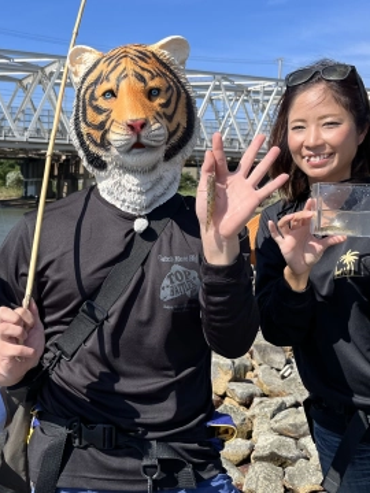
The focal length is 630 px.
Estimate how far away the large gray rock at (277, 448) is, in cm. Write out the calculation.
Edge pixels: (254, 445), (304, 454)
Real size ≈ 36.9 cm
Size in pixels = sqrt((304 - 254)^2 + (454 - 445)^2) = 51 px
Distance = focal length * real size / size in pixels = 630 * 36.9 / 51 = 455.8 cm
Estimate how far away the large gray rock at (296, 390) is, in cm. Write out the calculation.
Edge pixels: (290, 375), (303, 400)
Real size ≈ 27.5 cm
Size in pixels = sqrt((303 - 290)^2 + (400 - 375)^2) = 28 px
Distance = focal length * real size / size in pixels = 630 * 27.5 / 28 = 618.8 cm
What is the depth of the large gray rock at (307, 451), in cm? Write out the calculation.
Edge pixels: (303, 436), (317, 464)
Real size ≈ 23.0 cm
Size in pixels = sqrt((317 - 303)^2 + (464 - 436)^2) = 31 px
Distance = focal length * real size / size in pixels = 630 * 23.0 / 31 = 467.4 cm
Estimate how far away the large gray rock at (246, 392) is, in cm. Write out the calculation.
Edge pixels: (226, 393), (262, 393)
Real size ≈ 34.9 cm
Size in pixels = 262 - 226 = 36 px
Distance = focal length * real size / size in pixels = 630 * 34.9 / 36 = 610.8 cm
